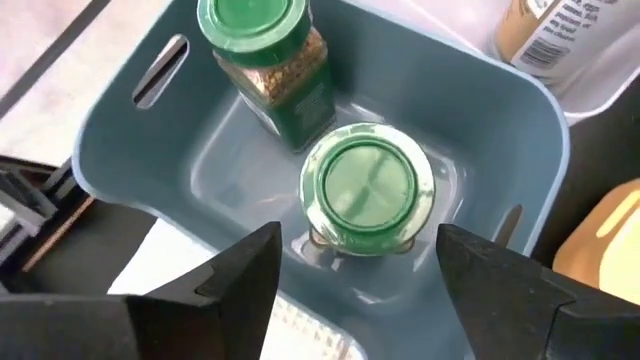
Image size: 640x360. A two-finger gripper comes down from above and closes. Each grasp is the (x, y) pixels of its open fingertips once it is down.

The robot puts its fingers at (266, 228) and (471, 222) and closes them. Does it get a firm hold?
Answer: Yes

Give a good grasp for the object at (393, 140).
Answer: [[288, 183], [445, 215]]

